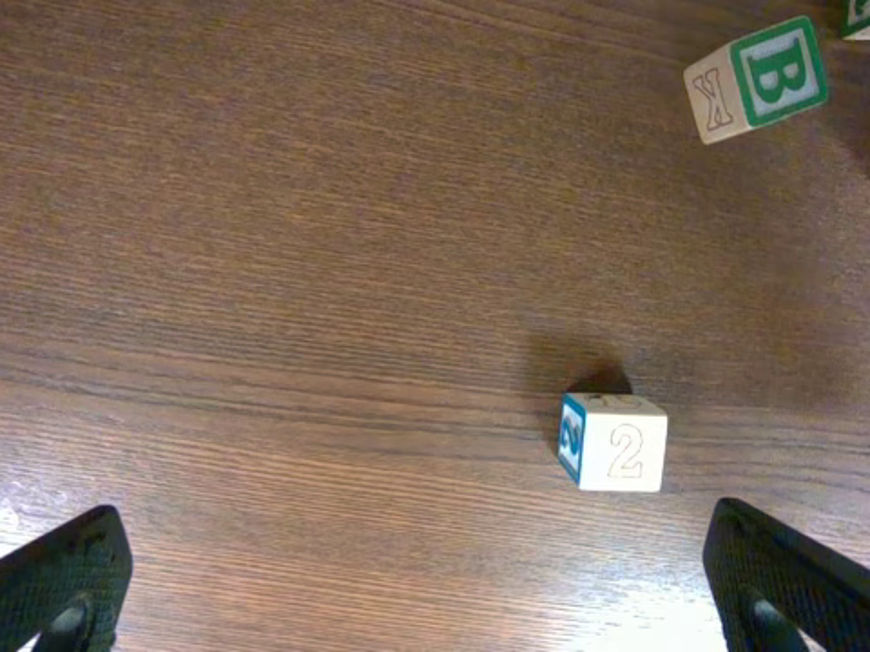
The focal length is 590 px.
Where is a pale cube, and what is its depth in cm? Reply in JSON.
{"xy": [615, 444], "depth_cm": 21.2}
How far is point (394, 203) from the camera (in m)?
0.227
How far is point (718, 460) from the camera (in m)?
0.246
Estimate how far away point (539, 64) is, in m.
0.223
